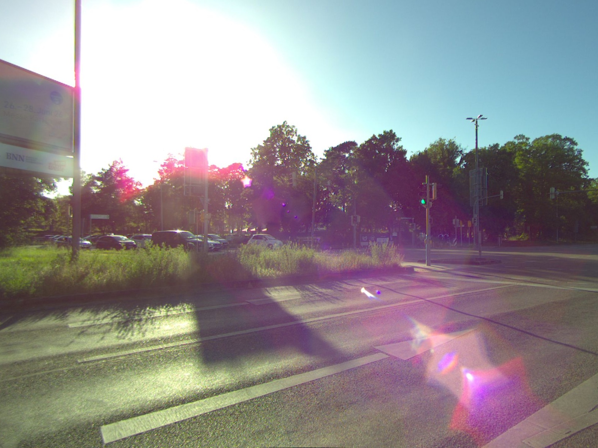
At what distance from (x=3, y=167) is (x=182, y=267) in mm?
4870

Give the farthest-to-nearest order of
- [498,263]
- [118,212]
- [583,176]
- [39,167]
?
1. [583,176]
2. [118,212]
3. [498,263]
4. [39,167]

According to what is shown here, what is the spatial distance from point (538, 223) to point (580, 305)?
71.9 metres

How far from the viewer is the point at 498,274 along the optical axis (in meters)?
10.9

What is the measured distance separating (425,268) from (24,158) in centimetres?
1162

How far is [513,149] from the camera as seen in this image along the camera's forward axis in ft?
233

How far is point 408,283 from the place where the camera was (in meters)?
9.15

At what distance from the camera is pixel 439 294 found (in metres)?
7.67

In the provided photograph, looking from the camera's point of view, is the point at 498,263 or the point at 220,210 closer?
the point at 498,263

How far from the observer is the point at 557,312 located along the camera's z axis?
249 inches

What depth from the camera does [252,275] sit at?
9457mm

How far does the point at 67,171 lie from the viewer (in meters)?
8.92

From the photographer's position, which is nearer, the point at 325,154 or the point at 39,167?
the point at 39,167

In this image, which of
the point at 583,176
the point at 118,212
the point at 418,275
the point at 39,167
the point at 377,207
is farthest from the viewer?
the point at 583,176

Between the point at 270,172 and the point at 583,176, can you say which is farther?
the point at 583,176

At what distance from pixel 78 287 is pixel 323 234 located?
200 ft

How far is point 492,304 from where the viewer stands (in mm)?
6926

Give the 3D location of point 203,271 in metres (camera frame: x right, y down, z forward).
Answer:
(-2.31, 1.11, 8.99)

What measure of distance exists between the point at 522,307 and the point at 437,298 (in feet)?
4.86

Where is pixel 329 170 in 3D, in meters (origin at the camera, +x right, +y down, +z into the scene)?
(6.03, -10.08, 71.91)

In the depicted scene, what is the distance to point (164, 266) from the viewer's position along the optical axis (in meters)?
8.61

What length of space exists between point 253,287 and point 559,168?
8322 centimetres

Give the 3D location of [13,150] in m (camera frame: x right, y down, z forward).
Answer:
(-6.00, -1.49, 7.91)
